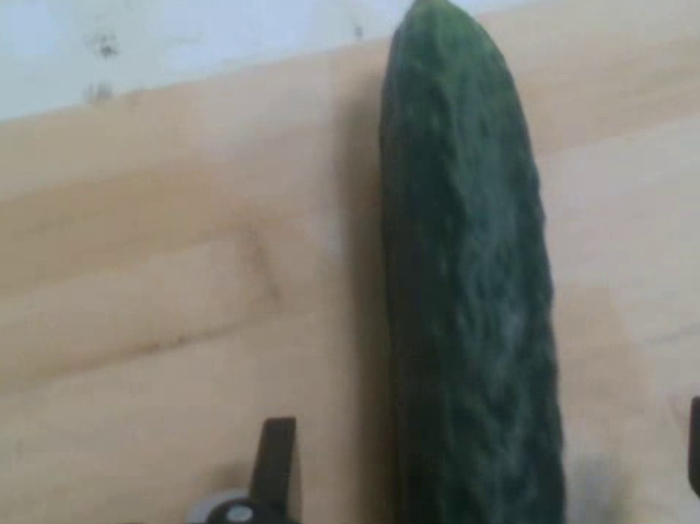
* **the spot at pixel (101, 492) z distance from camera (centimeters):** 20
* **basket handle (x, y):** basket handle not visible
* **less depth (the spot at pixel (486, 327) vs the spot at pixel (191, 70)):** spot at pixel (486, 327)
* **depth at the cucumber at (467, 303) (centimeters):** 19
